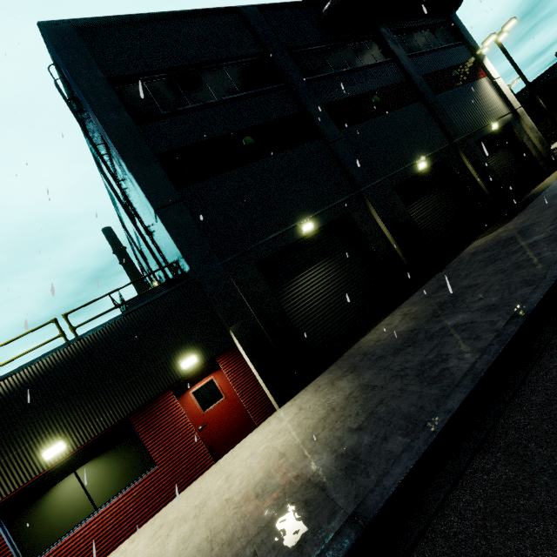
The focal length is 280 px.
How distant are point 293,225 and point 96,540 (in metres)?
10.4

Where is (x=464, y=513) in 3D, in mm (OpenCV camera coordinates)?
(2162, 2729, 3240)

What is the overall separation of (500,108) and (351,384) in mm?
22247

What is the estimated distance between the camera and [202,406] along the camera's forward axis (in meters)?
8.27

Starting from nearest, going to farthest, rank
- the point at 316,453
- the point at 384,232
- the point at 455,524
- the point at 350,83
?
the point at 455,524 < the point at 316,453 < the point at 384,232 < the point at 350,83

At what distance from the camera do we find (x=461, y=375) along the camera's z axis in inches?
199

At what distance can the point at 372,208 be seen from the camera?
12.2 m

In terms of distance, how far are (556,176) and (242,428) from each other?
22426 millimetres

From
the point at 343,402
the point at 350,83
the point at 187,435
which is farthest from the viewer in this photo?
the point at 350,83

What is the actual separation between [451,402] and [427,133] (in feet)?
50.9

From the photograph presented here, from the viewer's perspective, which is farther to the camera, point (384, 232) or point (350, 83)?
point (350, 83)

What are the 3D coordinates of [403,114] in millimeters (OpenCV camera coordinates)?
(6695, -8795, 14930)

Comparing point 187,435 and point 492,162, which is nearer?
point 187,435

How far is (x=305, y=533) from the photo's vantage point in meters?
3.91

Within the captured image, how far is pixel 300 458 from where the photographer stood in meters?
5.62

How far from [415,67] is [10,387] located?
23.2 meters

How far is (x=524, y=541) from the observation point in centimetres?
271

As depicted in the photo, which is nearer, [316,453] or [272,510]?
[272,510]

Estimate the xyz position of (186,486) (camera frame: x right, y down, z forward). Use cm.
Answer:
(-248, 563, 752)

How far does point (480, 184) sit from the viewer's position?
15.5m

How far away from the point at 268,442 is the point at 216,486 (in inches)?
59.3

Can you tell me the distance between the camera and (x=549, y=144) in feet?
120

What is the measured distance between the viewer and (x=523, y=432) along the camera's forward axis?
371 cm
